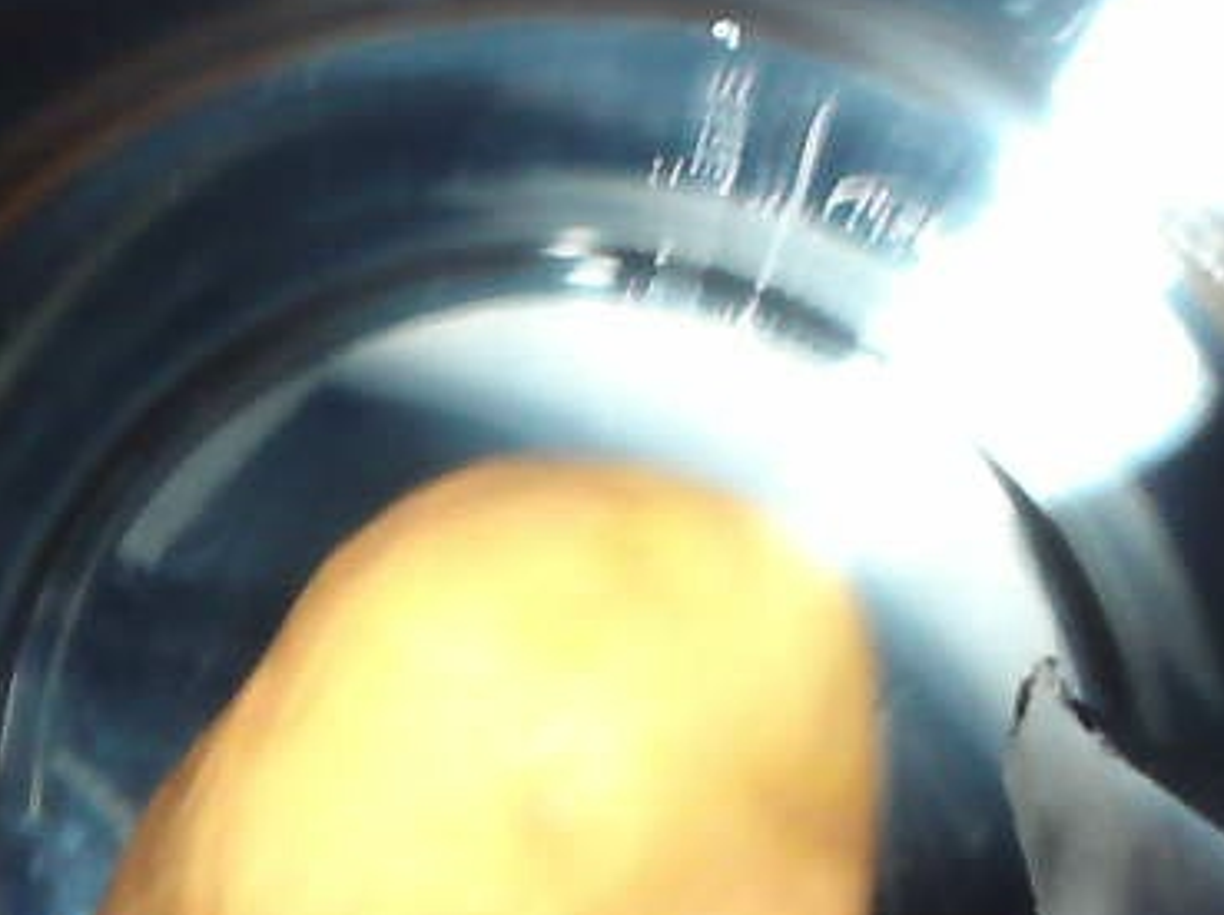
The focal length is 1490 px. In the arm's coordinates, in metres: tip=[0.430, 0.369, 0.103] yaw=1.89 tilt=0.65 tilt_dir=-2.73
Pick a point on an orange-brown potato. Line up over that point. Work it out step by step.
Orange-brown potato: pixel (522, 823)
Spot straight below the gripper: (493, 718)
Offset right in the picture ≈ 0.003 m
Offset up in the picture ≈ -0.009 m
Picture right, in the arm's axes = (cos(yaw), sin(yaw)) = (cos(1.89), sin(1.89)) = (-0.314, 0.949)
Picture up, in the arm's axes = (-sin(yaw), cos(yaw)) = (-0.949, -0.314)
Move = offset right * picture right + offset up * picture up = 0.003 * (-0.314, 0.949) + (-0.009) * (-0.949, -0.314) = (0.008, 0.006) m
New position = tip + move = (0.430, 0.369) + (0.008, 0.006) = (0.438, 0.375) m
Distance to move = sqrt(0.008^2 + 0.006^2) = 0.010 m
Lined up already (within 0.02 m)? 0.010 < 0.02, so yes
